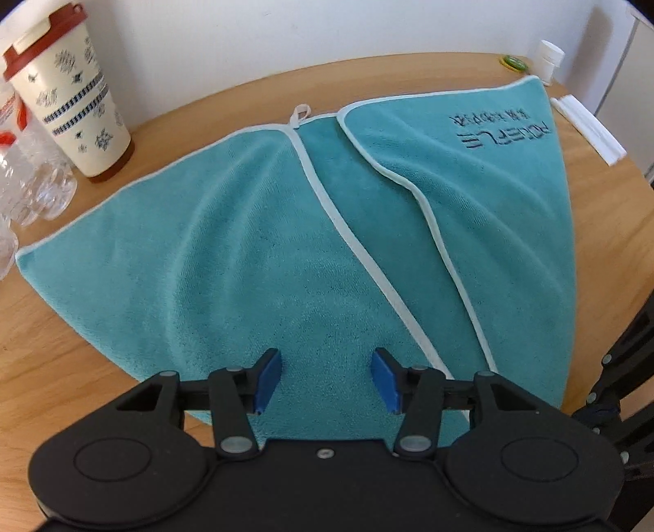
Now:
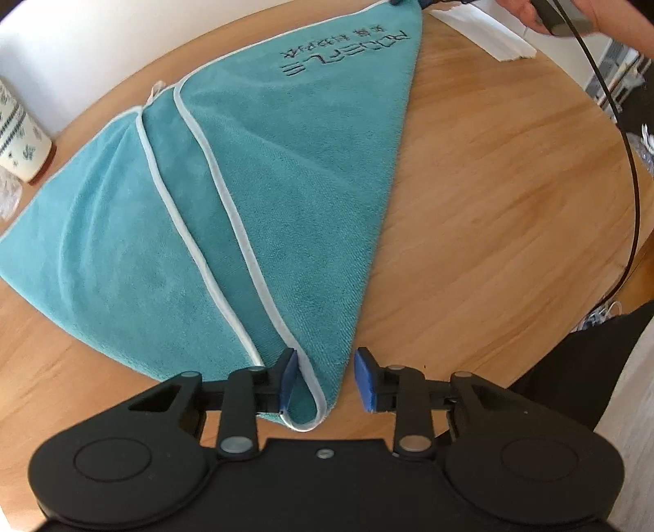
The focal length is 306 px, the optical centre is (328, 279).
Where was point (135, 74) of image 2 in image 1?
[254, 83]
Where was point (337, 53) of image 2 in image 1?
[503, 135]
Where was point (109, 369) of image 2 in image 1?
hidden
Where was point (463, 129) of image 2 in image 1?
[600, 234]
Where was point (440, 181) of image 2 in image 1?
[594, 281]
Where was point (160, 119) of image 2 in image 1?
[326, 150]
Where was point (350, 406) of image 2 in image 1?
hidden
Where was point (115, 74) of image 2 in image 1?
[230, 76]
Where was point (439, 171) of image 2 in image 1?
[593, 273]
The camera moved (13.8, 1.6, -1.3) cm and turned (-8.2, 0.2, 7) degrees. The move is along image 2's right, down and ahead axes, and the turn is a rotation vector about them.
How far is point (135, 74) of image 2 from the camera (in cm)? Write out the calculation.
Match in image 1: (254, 83)
Lens distortion: too large to triangulate
Depth by eye: about 27.3 cm
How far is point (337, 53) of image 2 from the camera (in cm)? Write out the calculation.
Match in image 1: (503, 135)
Lens distortion: too large to triangulate
Depth by eye: about 22.9 cm
